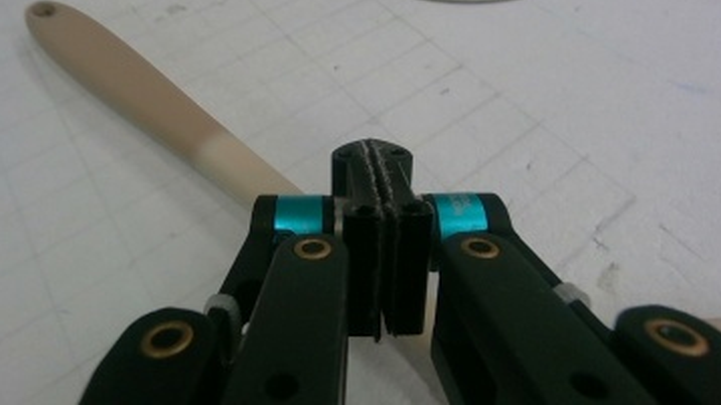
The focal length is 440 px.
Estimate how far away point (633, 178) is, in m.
0.15
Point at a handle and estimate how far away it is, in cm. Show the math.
Pixel: (89, 51)
Endpoints: (143, 128), (175, 87)
Apparent span = √((175 - 143)² + (128 - 87)²) = 52 px
True span ≈ 2.0 cm
Depth = focal length × true span / apparent span = 440 × 2.0 / 52 = 16.9 cm
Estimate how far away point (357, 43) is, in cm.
18.7
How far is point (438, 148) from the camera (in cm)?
15.5
